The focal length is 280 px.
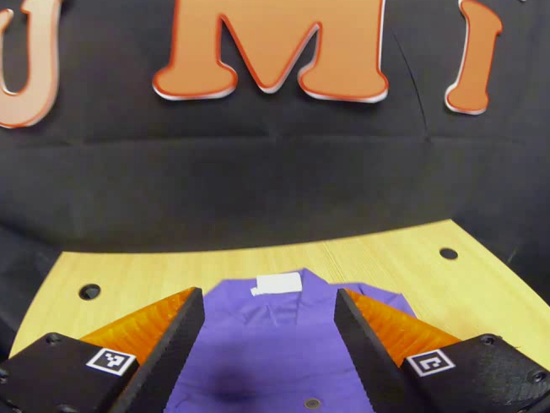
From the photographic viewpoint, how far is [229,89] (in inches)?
14.61

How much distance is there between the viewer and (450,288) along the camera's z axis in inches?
20.43

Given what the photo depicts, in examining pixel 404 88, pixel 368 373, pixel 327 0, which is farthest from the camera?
pixel 404 88

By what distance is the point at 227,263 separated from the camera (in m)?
0.619

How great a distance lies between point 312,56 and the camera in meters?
0.346

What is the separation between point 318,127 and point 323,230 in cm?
30.7

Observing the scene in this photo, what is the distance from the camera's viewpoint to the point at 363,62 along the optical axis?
14.12 inches

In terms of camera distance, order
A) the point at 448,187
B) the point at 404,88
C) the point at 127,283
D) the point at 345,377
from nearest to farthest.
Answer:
the point at 345,377, the point at 404,88, the point at 127,283, the point at 448,187

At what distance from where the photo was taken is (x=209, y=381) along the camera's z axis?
33.6 cm

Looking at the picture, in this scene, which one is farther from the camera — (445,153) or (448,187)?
(448,187)

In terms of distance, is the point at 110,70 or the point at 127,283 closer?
the point at 110,70

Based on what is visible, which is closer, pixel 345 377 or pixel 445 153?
pixel 345 377

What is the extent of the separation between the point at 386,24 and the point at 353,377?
64.3cm

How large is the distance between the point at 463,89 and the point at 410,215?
402 mm

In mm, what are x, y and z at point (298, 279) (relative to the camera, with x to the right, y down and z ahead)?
(50, 178, 561)

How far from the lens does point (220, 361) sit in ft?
1.233

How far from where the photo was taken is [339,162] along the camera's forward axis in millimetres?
507

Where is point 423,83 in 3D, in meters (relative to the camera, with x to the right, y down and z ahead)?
(0.277, -0.251, 0.393)

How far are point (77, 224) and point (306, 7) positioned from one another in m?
0.676

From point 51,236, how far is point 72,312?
247 millimetres

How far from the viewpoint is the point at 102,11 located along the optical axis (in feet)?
0.786

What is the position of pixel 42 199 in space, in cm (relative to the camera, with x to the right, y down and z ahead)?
(-52.5, -0.6, 44.4)

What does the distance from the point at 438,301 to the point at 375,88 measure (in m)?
0.516
